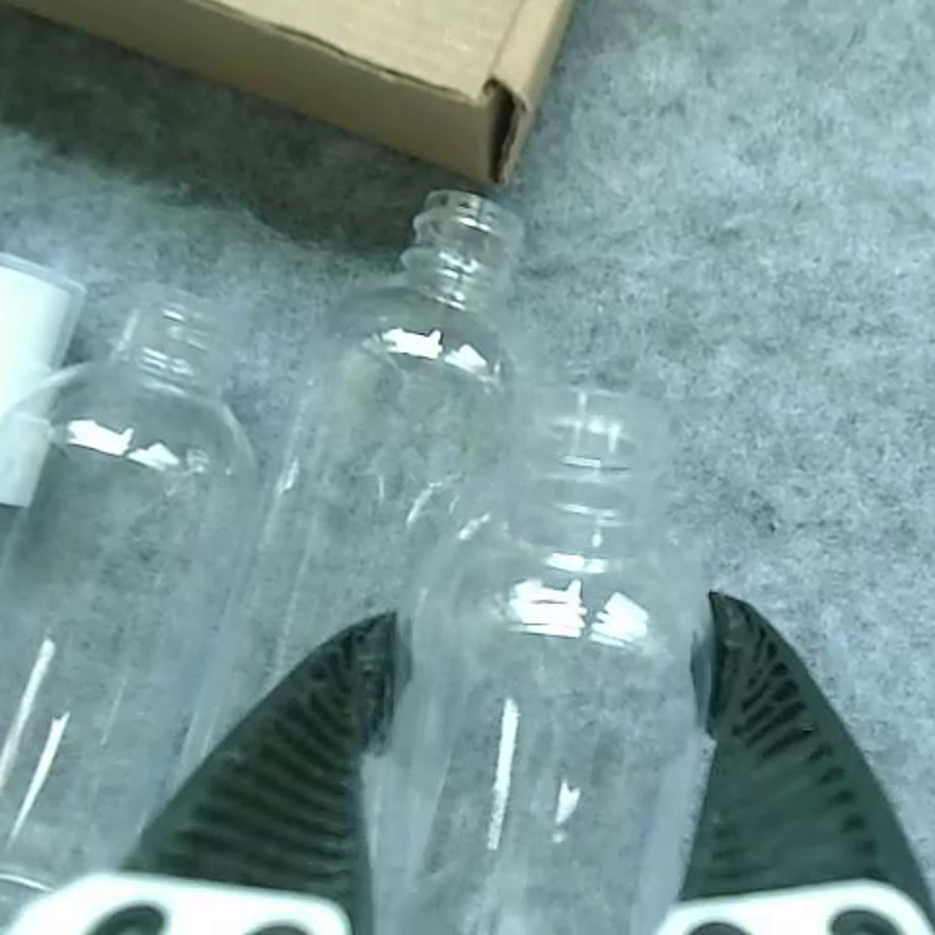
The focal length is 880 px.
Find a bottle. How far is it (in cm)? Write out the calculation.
Location: (96, 622)
Endpoints: (29, 898), (169, 297)
Size in pixels = √((169 - 29)² + (898 - 297)²) = 617 px
Real size ≈ 11.3 cm
Depth = focal length · real size / size in pixels = 880 · 11.3 / 617 = 16.1 cm
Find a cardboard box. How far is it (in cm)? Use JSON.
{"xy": [439, 78], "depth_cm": 13.5}
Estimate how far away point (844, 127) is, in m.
0.179
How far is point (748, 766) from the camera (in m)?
0.094
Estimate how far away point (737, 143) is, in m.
0.177
